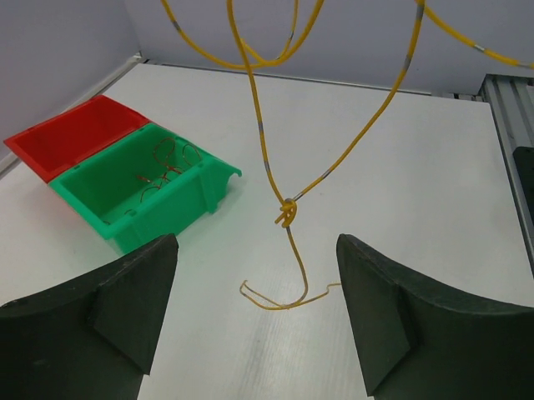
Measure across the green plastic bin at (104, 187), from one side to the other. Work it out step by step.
Actual size ≈ 13.3 cm
Edges: (123, 139), (177, 233)
Apparent size = √((177 − 123)² + (233 − 139)²) = 108 px
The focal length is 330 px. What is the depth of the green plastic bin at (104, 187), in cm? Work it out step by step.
Distance from the camera = focal length × actual size / apparent size = 330 × 13.3 / 108 = 40.6 cm
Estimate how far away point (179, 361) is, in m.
0.300
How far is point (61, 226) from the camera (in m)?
0.411
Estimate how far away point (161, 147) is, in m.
0.439
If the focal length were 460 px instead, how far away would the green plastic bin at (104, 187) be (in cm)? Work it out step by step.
Distance from the camera = focal length × actual size / apparent size = 460 × 13.3 / 108 = 56.6 cm
